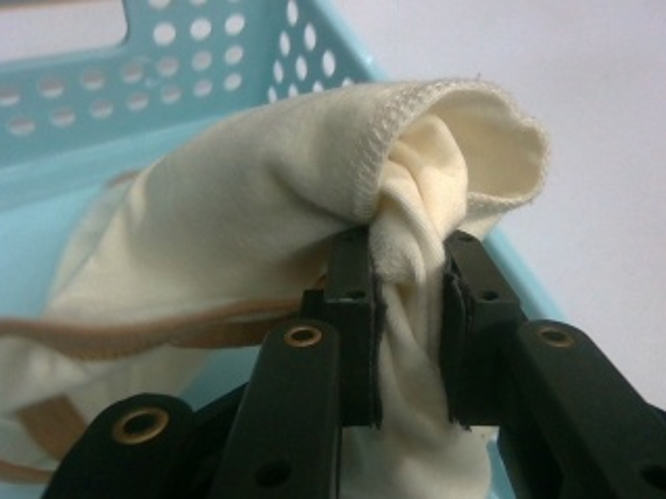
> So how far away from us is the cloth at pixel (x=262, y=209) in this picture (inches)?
4 inches.
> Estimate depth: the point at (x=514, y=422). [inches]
3 inches.
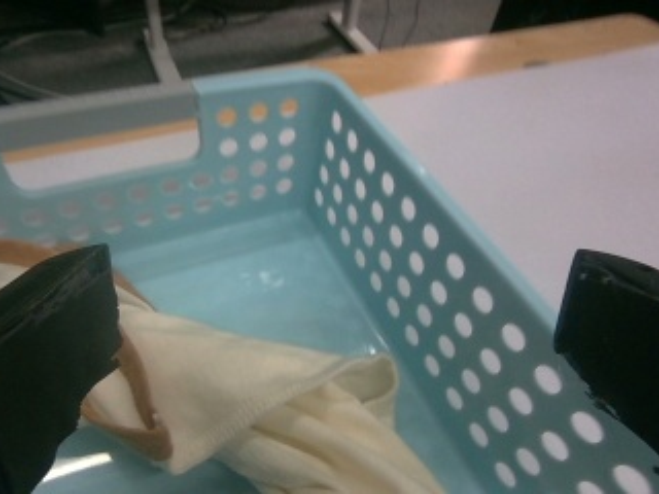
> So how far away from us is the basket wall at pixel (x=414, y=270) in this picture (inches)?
7 inches.
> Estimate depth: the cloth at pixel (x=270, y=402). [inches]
6 inches.
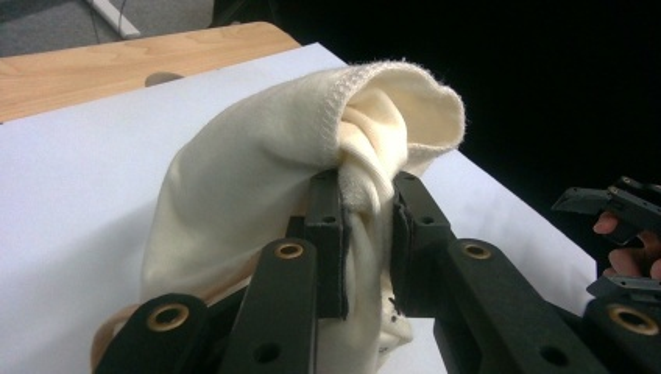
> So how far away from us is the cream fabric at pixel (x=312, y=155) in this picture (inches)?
4 inches.
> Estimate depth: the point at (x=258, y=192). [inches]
4 inches.
